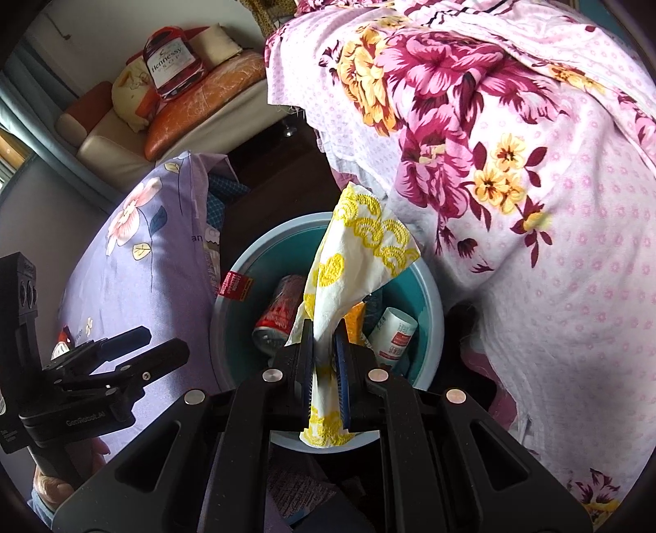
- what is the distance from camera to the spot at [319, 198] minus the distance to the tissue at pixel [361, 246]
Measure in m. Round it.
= 0.80
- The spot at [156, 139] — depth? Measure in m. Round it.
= 0.77
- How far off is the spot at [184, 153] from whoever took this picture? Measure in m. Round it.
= 0.40
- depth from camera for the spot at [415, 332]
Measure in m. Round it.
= 0.27
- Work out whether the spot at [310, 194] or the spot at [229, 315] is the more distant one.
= spot at [310, 194]
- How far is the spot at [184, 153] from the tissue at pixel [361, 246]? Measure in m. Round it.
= 0.46
